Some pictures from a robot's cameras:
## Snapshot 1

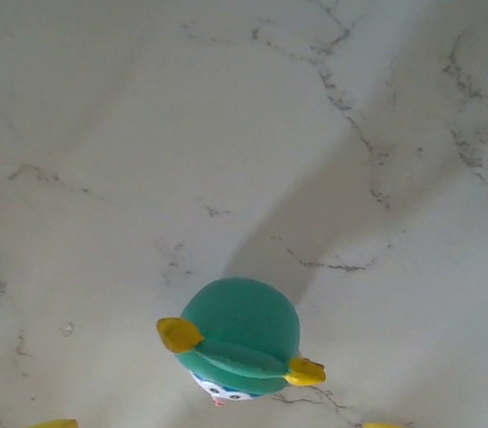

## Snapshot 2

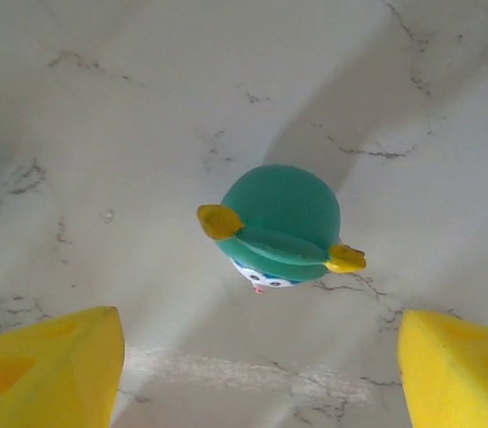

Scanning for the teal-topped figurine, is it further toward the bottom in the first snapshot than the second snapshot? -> yes
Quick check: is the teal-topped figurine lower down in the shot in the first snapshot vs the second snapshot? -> yes
